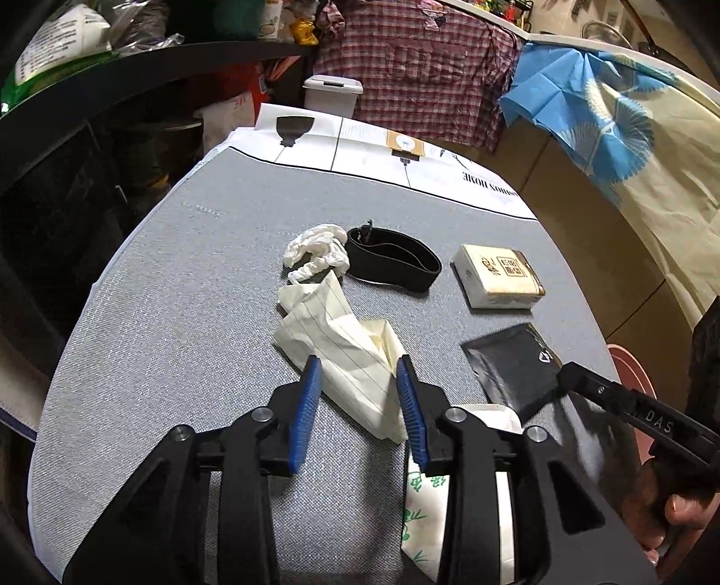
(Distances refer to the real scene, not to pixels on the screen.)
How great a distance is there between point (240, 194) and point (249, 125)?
0.452m

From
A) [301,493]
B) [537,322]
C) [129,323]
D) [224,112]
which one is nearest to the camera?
[301,493]

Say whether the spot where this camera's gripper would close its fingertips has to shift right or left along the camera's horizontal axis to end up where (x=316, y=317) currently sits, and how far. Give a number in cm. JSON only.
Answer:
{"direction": "left", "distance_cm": 2.2}

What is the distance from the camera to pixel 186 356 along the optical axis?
12.9cm

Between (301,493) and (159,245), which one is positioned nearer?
(301,493)

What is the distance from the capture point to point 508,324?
0.201 m

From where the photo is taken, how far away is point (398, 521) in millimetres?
100

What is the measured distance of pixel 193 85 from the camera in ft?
1.134

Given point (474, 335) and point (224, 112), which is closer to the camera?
point (474, 335)

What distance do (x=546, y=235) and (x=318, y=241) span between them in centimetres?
31.8

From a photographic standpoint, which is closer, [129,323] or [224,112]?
[129,323]

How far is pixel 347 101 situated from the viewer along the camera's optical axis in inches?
29.58

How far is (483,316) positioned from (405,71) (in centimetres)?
106.8

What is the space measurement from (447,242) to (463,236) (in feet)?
0.094

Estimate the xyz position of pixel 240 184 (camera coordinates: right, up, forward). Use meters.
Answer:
(-0.118, 0.106, 0.238)

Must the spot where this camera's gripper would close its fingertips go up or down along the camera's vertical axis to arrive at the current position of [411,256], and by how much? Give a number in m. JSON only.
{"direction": "up", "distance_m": 0.060}

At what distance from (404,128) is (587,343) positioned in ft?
3.560

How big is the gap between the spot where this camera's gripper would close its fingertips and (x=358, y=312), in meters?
0.053

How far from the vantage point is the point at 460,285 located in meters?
0.220

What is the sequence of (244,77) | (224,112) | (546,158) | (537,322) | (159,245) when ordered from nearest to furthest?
(159,245) → (537,322) → (224,112) → (244,77) → (546,158)

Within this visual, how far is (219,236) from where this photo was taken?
0.191m

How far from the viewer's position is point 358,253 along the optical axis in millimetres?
186

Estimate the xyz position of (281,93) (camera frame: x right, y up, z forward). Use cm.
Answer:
(-28.9, 72.5, 78.4)

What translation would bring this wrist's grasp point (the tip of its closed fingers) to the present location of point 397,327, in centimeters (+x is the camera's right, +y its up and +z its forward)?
(2.4, 1.2, 4.8)

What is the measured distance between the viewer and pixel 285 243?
0.668ft

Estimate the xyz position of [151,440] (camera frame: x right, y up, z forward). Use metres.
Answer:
(-0.104, -0.073, 0.093)

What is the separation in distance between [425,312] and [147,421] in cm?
18.8
